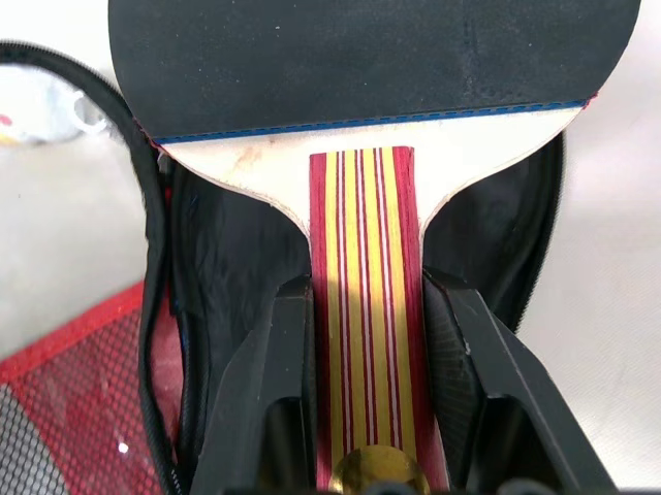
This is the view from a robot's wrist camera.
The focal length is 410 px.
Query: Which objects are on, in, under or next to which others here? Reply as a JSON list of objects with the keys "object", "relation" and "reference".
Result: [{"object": "paddle handle", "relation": "between", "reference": "gripper jaws"}, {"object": "black zippered case", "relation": "under", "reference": "table tennis paddle"}, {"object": "red mesh item", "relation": "next to", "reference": "black zippered case"}]
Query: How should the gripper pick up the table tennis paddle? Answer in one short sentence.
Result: Grip it firmly by the sides of the handle and avoid scraping the rubber.
Query: I want to know how far point (288, 308) is from the camera. Report lengths in centimetres. Return JSON.
Result: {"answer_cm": 7.8}
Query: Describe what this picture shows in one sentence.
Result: A gripper's dark jaws are at the striped red and yellow handle of a table tennis paddle with black rubber, above an open black zippered case on a pale surface, with a red mesh item to the left.
Query: In three-dimensional space, how far apart are point (288, 308) and point (603, 403)? Report lengths in centimetres. Return JSON.
Result: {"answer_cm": 13.5}
Query: How far apart are point (293, 389) and the table tennis paddle at (373, 52) in real space, point to point? Report lengths in centimetres. Return JSON.
Result: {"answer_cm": 8.9}
